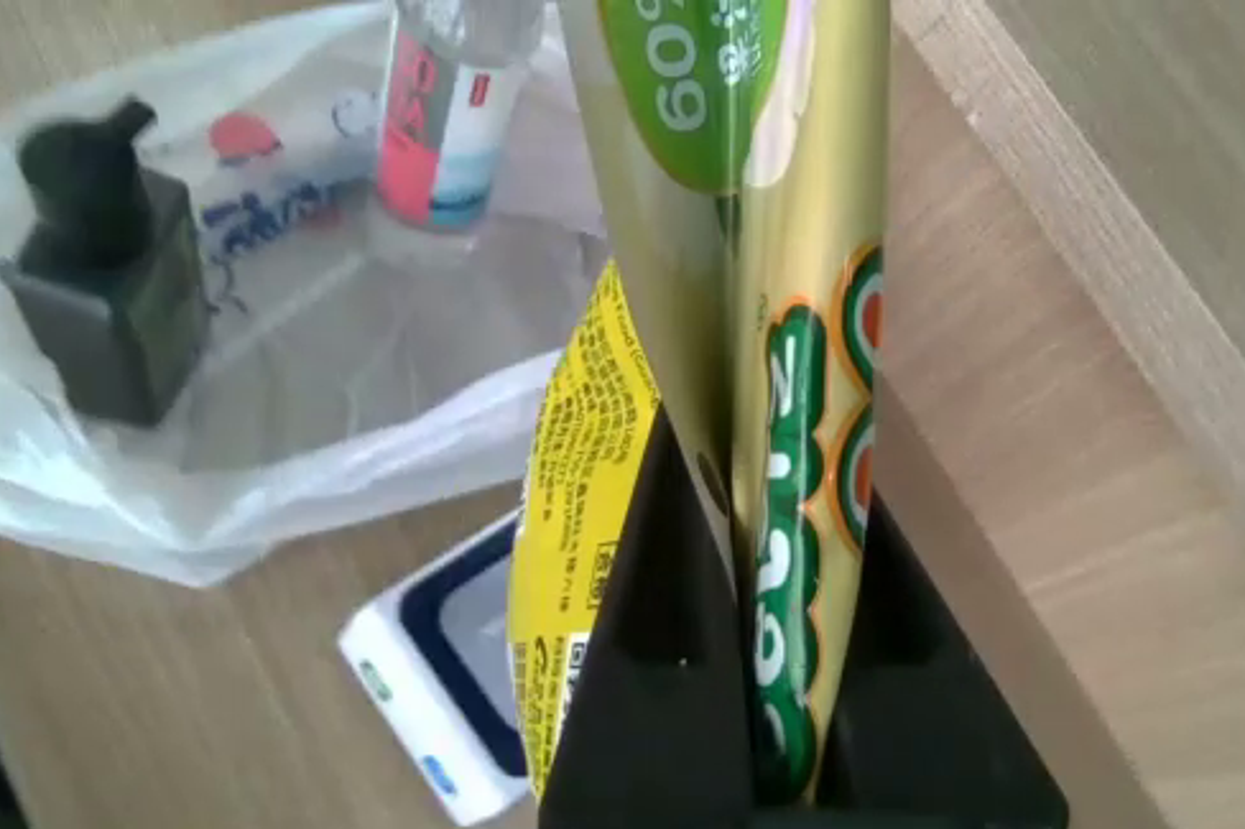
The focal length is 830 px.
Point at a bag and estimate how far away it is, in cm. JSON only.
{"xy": [353, 411], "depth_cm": 39.1}
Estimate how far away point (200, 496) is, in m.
0.326
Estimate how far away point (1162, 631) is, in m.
0.430
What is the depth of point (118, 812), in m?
0.312
